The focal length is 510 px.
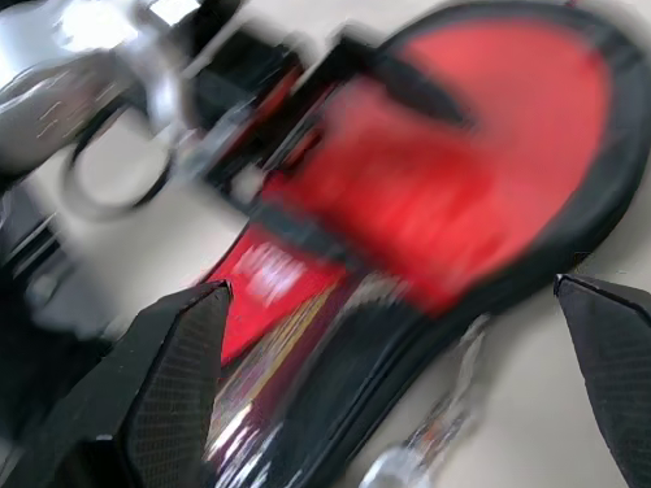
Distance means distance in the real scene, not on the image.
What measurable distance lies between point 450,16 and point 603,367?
0.250 metres

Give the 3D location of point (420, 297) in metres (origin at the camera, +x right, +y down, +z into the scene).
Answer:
(0.040, 0.023, 0.212)

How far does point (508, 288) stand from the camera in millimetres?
203

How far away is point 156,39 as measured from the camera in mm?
190

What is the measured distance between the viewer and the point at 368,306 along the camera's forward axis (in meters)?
0.221

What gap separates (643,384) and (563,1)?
0.247 meters

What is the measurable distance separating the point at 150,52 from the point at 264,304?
0.119 meters

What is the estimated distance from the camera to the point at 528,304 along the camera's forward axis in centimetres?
22.0

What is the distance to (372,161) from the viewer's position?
0.793 ft

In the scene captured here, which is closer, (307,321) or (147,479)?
(147,479)

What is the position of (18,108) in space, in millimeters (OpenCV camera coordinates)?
(-138, -61, 233)

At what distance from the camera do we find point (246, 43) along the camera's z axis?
8.57 inches

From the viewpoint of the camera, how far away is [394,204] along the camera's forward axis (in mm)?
234

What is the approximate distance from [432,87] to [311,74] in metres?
0.055

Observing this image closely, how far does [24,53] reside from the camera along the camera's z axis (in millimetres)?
220

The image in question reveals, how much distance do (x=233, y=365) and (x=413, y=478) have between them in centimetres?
9.4

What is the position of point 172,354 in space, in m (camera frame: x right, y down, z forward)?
(-0.022, 0.016, 0.073)

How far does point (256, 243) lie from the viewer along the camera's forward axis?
26.1 centimetres

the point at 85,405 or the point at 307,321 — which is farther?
the point at 307,321

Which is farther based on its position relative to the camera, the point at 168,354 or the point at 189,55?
the point at 189,55

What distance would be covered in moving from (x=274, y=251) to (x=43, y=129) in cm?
12.7
